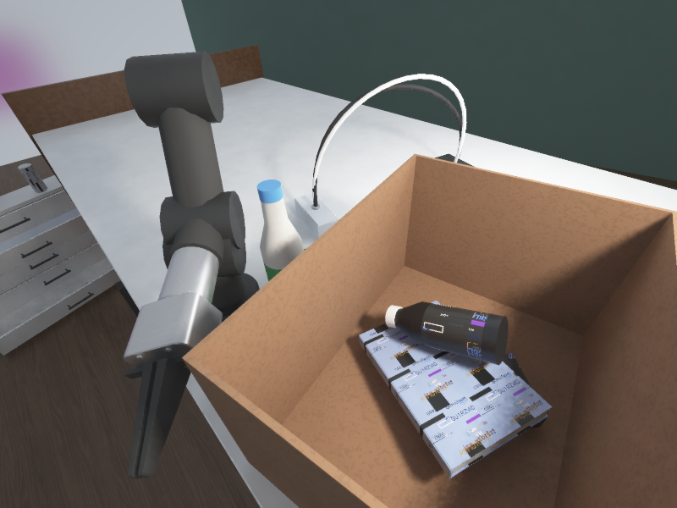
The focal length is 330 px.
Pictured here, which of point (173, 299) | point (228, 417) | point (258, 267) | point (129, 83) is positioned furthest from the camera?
point (258, 267)

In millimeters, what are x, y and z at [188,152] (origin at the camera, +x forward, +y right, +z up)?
(425, -191, 129)

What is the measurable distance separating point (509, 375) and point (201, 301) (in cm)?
36.2

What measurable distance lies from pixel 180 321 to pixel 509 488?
15.20 inches

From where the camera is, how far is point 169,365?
1.056 feet

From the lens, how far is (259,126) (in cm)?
122.9

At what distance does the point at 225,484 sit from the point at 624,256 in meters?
1.331

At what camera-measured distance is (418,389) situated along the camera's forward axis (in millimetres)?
393

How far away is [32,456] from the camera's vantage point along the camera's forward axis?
1263 millimetres

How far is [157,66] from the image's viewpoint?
0.395 metres

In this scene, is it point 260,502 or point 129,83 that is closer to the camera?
point 260,502

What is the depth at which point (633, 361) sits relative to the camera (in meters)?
0.299

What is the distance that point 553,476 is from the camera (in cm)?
36.2

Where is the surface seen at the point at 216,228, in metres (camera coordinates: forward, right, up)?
(0.440, -0.161, 0.034)

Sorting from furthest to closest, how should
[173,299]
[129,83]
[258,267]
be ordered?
[258,267] → [129,83] → [173,299]

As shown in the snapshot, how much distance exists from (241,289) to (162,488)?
1089 mm

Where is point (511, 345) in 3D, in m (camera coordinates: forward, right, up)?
(0.486, 0.252, -0.133)

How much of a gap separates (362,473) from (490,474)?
0.459ft

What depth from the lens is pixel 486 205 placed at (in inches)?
18.28

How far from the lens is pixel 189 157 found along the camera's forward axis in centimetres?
42.7

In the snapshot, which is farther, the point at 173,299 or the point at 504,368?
the point at 504,368

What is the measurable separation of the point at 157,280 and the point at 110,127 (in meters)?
1.022
